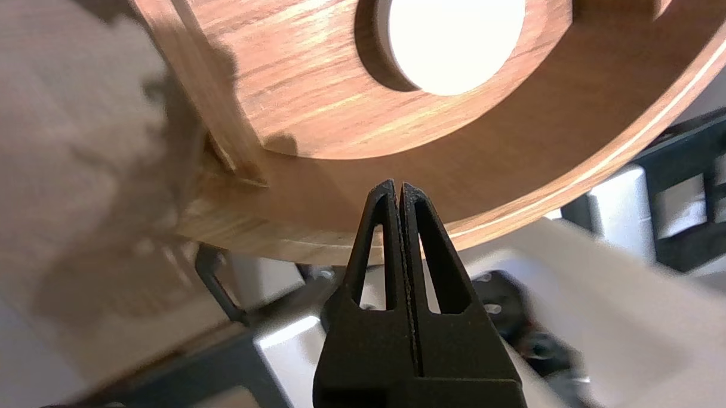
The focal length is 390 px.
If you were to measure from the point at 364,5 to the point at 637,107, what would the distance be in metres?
0.170

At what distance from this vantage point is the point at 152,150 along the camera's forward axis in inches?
27.90

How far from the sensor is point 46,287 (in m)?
0.756

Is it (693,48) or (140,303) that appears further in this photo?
(140,303)

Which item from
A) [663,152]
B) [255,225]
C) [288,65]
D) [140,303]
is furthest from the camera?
[140,303]

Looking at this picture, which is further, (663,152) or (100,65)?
(100,65)

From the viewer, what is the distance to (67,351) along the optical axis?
2.691 feet

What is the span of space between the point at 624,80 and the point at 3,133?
0.855 meters

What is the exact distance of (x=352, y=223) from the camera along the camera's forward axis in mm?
203

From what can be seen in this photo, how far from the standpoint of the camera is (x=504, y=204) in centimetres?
21.2

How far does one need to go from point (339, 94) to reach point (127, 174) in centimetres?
61.5

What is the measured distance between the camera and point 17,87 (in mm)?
619

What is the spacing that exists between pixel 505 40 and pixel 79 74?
69.5cm

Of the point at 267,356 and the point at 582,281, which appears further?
the point at 267,356

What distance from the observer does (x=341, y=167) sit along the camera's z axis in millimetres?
270

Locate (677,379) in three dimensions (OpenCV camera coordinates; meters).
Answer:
(0.144, 0.080, 0.174)

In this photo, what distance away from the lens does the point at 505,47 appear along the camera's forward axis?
0.218 m

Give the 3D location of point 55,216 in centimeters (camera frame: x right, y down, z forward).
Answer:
(-56.5, 2.4, 71.1)

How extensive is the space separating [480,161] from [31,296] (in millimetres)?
906

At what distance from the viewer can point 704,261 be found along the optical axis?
40.7 centimetres

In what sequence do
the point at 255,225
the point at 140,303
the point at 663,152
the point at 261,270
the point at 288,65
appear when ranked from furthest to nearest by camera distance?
the point at 140,303 → the point at 261,270 → the point at 663,152 → the point at 288,65 → the point at 255,225

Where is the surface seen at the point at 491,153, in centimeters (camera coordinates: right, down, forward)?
(8.4, -3.3, 25.4)

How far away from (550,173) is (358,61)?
0.138 meters
